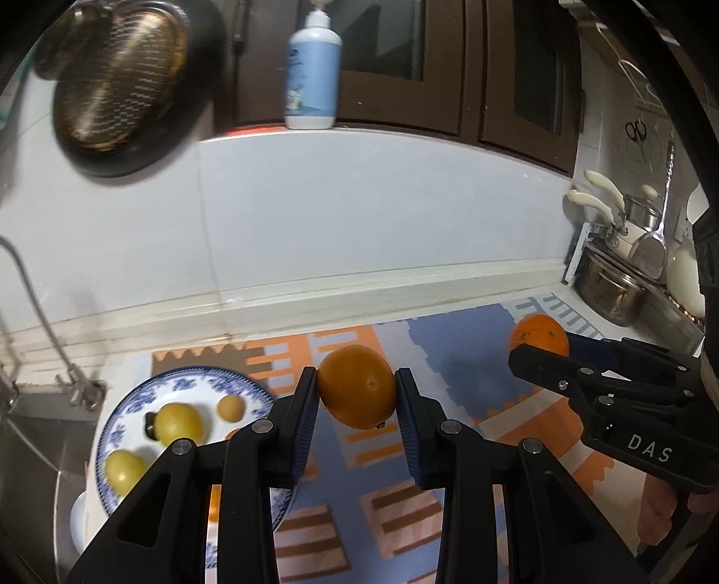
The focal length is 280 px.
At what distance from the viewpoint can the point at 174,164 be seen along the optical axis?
21.9cm

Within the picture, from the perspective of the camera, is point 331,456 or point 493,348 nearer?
point 331,456

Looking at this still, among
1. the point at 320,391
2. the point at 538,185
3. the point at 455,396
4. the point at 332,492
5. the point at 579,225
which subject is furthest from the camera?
the point at 579,225

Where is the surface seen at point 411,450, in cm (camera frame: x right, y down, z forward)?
(1.7, 4.5, 7.6)

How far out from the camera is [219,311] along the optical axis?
322 mm

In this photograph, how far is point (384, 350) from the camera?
339 millimetres

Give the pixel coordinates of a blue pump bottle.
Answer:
(312, 68)

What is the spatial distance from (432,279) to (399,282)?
0.06 m

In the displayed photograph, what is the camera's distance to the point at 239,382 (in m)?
0.27

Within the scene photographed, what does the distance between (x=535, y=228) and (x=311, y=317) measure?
1.460ft

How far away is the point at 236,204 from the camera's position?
0.889 ft

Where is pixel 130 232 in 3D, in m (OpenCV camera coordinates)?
(-0.266, -0.086, 0.235)

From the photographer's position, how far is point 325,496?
0.615 feet

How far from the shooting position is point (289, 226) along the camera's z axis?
307 mm

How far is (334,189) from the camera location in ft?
0.98

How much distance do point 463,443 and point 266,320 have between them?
0.32 metres

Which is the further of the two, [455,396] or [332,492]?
[455,396]

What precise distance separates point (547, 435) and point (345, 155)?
389mm

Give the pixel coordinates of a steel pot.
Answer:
(614, 288)
